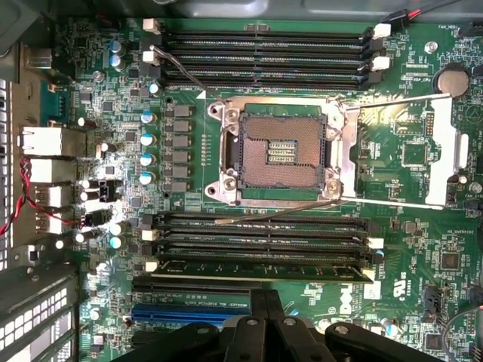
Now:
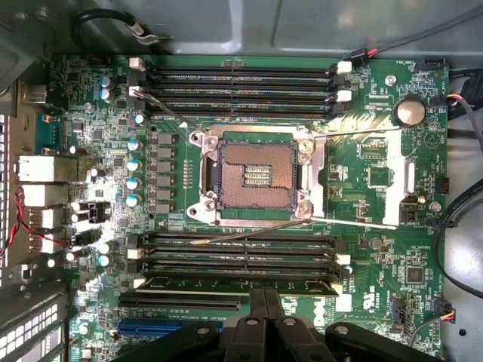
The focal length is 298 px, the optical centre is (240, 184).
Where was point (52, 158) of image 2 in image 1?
[59, 130]
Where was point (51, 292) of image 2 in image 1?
[60, 275]
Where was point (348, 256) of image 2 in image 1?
[381, 240]
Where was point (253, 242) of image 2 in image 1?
[276, 224]
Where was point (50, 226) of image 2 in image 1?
[58, 205]
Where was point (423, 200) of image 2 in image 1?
[464, 180]
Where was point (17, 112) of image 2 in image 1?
[20, 79]
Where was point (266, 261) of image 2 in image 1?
[290, 244]
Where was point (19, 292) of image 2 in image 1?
[27, 274]
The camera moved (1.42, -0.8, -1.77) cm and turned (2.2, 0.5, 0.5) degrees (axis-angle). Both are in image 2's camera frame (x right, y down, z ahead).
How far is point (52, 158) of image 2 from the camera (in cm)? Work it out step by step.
In image 1: (59, 130)
Lens distortion: small
Without the rotation = (59, 130) rotated by (-2.2, -0.5, -0.5) degrees = (56, 143)
Shift in y = 143 - 158 = -15 px
Pixels from centre = 143 - 184 = -41 px
Depth = (focal length × move down - pixels from centre × move ahead) / shift = (298 × (-0.8) - (-41) × (-1.77)) / (-15) = (-238.4 - 72.57) / (-15) = -310.97 / (-15) = 20.7 cm
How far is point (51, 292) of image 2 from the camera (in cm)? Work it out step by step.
In image 1: (60, 275)
Lens distortion: small
Without the rotation = (60, 275) rotated by (-2.2, -0.5, -0.5) degrees = (55, 290)
Shift in x = 55 - 51 = 4 px, too small to triangulate
Estimated depth ≈ 21.5 cm
